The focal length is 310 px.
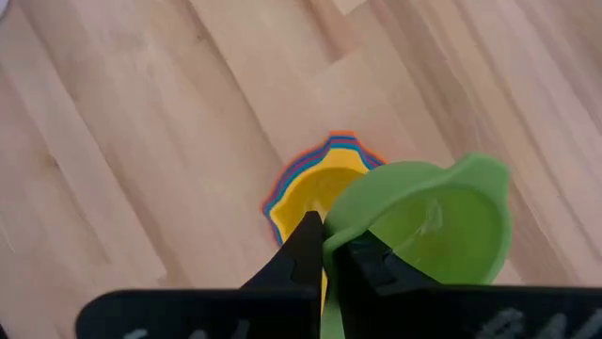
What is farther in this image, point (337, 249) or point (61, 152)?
point (61, 152)

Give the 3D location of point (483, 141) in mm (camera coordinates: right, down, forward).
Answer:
(130, -21, 214)

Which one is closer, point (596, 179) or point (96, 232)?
point (596, 179)

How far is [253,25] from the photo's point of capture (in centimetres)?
23.5

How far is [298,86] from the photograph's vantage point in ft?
0.765

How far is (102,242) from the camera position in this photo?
275 mm

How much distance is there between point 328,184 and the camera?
0.576 feet

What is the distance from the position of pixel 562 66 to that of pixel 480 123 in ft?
0.201

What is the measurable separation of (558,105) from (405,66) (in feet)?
0.341

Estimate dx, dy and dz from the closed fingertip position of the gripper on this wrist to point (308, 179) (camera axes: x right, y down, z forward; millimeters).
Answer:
(-5, -14, 64)

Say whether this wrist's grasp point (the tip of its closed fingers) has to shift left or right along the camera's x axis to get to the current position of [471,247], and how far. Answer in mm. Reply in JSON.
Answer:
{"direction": "right", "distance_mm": 55}

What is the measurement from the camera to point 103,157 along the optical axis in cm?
26.8

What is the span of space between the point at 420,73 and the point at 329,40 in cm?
7.1

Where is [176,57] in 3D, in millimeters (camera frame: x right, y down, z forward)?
(-99, -93, 248)

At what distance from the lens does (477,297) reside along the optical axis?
0.117ft

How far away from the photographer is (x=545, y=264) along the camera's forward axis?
0.699 ft

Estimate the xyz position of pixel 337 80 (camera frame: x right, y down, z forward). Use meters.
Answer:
(0.030, -0.068, 0.228)

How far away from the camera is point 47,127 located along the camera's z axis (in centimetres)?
27.5

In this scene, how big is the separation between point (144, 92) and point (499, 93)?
273 mm

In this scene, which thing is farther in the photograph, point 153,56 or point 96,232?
point 96,232

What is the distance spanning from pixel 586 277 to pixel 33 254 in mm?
458

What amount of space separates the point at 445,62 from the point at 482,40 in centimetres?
2.7

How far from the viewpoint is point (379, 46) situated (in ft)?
0.724

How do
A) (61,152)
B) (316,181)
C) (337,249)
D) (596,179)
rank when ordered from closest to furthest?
(337,249) → (316,181) → (596,179) → (61,152)

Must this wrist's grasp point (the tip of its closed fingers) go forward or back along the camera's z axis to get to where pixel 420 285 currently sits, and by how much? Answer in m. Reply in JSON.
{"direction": "back", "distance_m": 0.049}

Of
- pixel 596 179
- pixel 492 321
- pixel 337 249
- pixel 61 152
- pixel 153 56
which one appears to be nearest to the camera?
pixel 492 321

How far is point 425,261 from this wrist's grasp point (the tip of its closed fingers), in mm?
46
